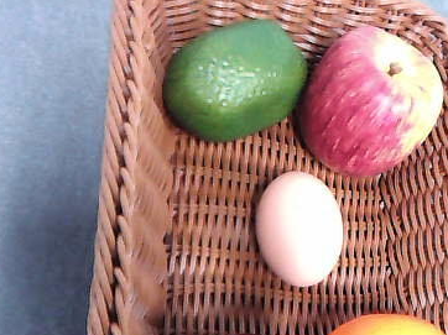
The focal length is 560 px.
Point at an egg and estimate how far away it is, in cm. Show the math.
Location: (300, 216)
Edges: (299, 172), (299, 286)
Span in pixels = 286 − 172 = 114 px
Physical span ≈ 5.8 cm
Distance = focal length × physical span / span in pixels = 560 × 5.8 / 114 = 28.5 cm
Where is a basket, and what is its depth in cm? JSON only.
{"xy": [183, 278], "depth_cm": 27.7}
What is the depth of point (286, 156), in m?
0.327
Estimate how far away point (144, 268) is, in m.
0.234
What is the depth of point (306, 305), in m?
0.295
